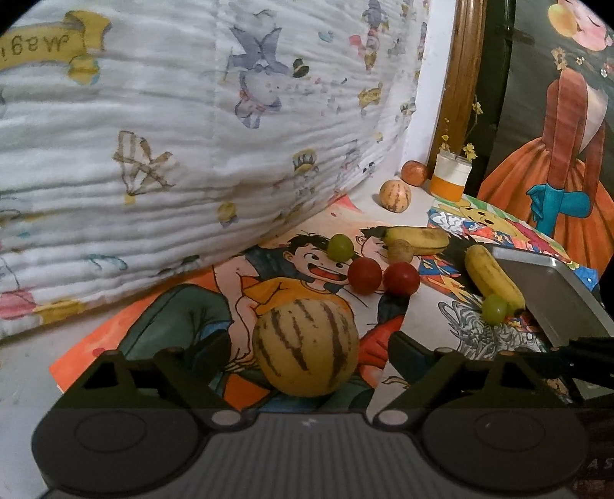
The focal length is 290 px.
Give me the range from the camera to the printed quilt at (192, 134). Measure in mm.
121
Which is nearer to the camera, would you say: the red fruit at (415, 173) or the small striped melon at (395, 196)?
small striped melon
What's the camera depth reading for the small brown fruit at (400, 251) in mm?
270
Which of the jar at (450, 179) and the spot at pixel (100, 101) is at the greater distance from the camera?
jar at (450, 179)
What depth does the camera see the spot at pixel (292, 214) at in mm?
244
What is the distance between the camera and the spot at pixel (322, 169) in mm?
248
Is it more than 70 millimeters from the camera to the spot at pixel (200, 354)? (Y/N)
Y.
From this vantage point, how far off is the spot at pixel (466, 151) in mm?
460
